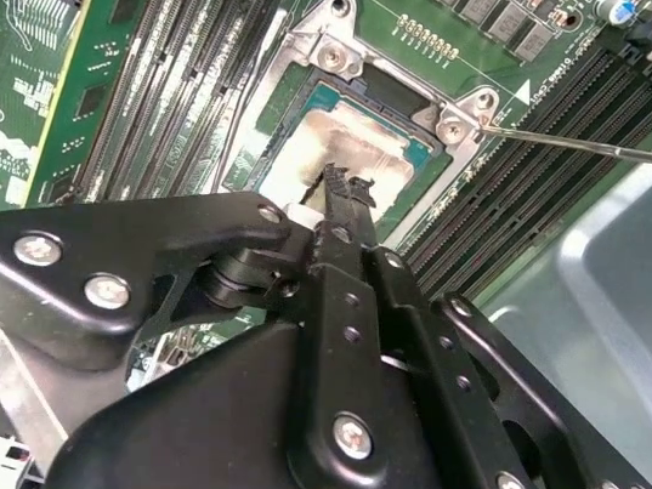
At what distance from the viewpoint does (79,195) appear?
0.17m

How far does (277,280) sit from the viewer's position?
4.37 inches

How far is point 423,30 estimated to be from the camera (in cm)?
14.4

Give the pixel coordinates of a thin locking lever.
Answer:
(597, 149)

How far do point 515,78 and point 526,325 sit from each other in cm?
9.4

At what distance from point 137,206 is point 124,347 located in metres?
0.03

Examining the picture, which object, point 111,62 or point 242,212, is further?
point 111,62

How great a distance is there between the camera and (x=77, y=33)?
0.362 ft

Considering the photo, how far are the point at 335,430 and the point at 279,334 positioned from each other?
0.079ft

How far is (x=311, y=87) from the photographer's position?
0.15 m

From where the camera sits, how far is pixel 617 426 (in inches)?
5.72

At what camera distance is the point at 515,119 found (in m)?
0.16

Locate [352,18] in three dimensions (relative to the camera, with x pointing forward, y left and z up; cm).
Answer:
(14.0, -0.8, 6.7)

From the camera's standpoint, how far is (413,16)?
14.2cm

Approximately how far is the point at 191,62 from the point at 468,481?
134 millimetres

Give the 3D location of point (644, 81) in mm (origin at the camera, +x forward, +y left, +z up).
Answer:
(152, -99, 51)

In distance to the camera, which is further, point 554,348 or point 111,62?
point 554,348

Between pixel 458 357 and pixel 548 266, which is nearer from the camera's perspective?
pixel 458 357
